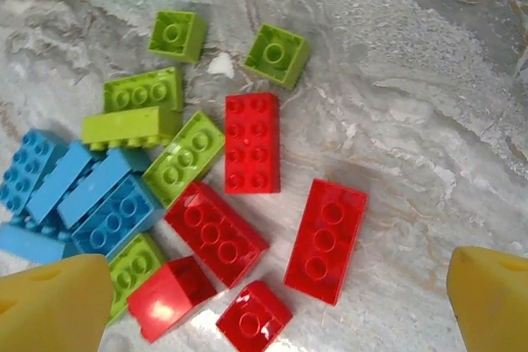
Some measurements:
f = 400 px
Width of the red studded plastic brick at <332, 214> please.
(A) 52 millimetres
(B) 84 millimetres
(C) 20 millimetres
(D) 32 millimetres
(D) 32 millimetres
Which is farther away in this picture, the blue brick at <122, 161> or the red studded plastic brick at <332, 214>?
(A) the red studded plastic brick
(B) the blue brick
(B) the blue brick
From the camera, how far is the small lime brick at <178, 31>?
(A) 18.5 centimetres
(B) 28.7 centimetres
(B) 28.7 centimetres
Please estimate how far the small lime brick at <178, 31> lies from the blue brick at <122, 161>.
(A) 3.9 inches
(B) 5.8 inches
(A) 3.9 inches
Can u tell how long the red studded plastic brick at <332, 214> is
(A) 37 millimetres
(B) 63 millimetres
(B) 63 millimetres
